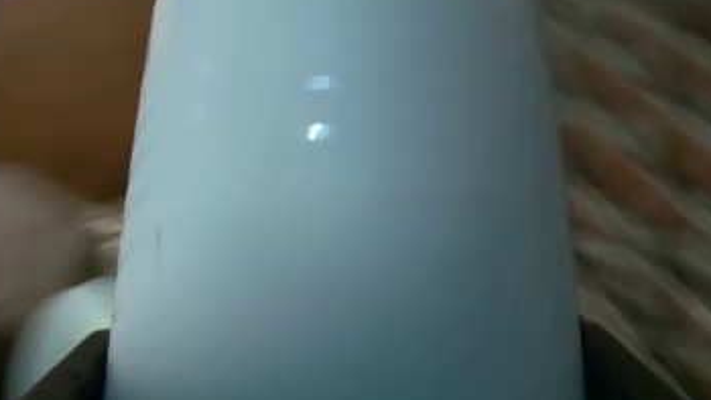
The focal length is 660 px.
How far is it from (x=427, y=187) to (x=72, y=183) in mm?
691

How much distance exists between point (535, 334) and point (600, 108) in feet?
1.24

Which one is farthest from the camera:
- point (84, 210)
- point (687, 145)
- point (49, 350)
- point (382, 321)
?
point (84, 210)

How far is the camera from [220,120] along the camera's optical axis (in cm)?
8.1

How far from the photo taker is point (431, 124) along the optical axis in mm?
80

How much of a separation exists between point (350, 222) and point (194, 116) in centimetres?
2.6

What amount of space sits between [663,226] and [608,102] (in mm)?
89

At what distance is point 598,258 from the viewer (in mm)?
394

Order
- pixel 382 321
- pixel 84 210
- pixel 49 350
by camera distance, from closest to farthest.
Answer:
pixel 382 321, pixel 49 350, pixel 84 210

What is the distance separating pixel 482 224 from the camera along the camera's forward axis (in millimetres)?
79

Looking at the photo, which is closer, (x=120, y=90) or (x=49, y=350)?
(x=49, y=350)

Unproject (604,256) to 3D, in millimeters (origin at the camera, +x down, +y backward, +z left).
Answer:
(33, -393, -147)

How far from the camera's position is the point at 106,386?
8.3cm

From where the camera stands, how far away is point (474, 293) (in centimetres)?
7.7

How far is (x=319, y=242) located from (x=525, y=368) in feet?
0.09

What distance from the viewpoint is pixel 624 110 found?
416 millimetres

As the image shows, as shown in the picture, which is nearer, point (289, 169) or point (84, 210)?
point (289, 169)

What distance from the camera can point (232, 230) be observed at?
3.01 inches

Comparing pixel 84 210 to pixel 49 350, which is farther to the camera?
pixel 84 210

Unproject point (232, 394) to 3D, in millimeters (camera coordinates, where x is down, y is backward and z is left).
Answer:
(21, -72, 13)

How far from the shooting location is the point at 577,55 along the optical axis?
441mm

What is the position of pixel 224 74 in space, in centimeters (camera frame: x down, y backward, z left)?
(-1.6, -8.3, 1.7)

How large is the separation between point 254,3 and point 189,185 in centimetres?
2.5
